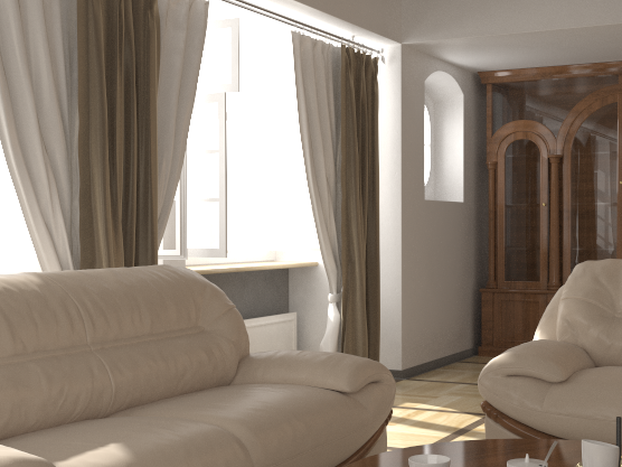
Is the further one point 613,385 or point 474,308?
point 474,308

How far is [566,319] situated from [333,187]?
2350 millimetres

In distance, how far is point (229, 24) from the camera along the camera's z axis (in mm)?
5646

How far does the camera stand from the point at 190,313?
3.71 metres

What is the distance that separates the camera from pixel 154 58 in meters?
4.59

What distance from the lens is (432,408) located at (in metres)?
5.69

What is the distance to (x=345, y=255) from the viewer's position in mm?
6315

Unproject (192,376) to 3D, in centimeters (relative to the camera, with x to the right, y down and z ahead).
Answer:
(-42, 51, 352)

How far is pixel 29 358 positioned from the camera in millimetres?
2958

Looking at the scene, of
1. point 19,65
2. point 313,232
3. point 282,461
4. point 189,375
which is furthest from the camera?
point 313,232

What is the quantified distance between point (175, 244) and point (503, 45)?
283 cm

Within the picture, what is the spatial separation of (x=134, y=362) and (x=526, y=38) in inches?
167

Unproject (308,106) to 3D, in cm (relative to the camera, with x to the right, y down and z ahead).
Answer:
(-1, -77, 607)

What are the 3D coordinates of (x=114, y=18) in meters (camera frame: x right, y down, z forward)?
(-0.85, -0.93, 4.36)

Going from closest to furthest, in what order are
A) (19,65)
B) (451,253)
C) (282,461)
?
1. (282,461)
2. (19,65)
3. (451,253)

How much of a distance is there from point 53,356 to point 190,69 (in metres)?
2.28

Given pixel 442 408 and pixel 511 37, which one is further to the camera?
pixel 511 37

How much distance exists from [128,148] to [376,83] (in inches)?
102

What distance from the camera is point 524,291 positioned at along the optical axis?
307 inches

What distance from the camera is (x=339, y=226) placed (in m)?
6.47

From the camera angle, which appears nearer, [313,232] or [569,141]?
[313,232]

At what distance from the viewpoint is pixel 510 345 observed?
787 centimetres

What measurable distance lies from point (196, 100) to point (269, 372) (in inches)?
93.1
